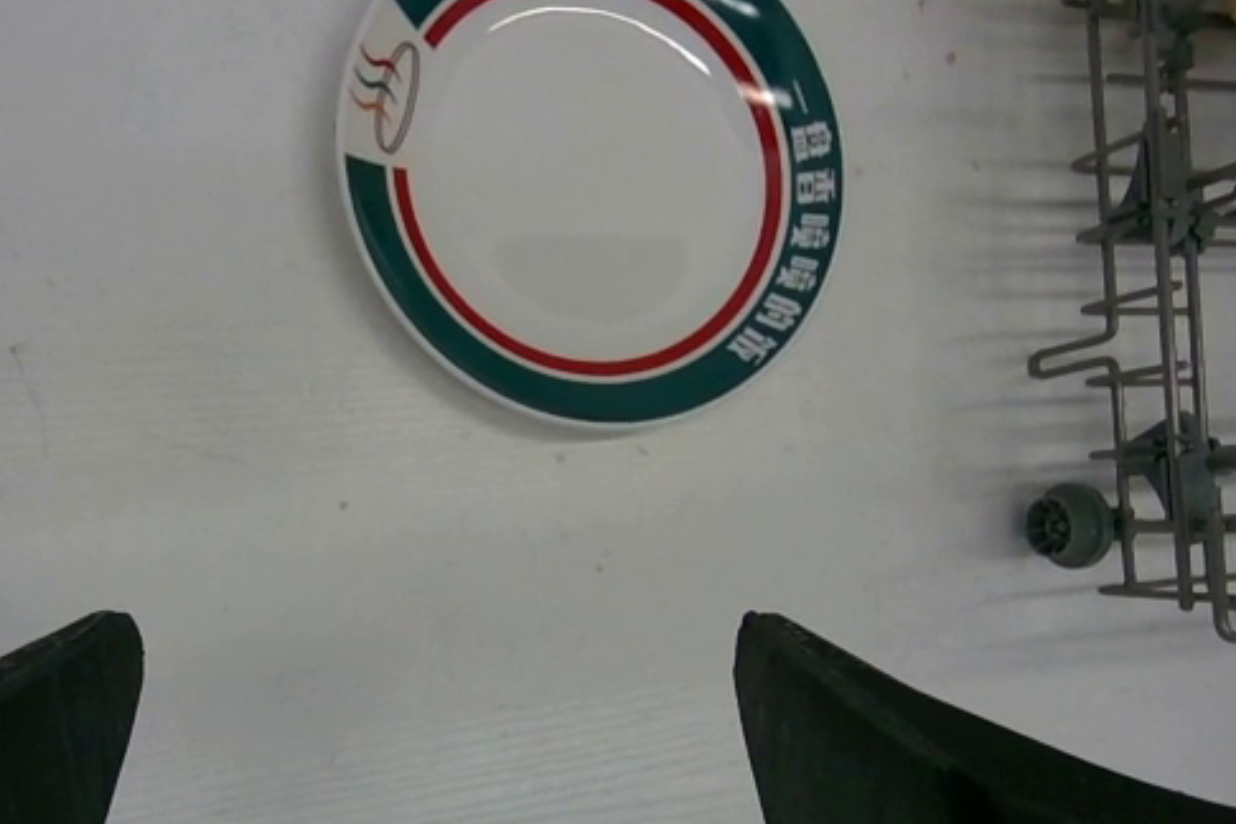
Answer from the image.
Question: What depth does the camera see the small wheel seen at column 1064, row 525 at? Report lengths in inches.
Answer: 15.9 inches

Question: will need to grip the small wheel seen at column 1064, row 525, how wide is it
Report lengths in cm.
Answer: 3.3 centimetres

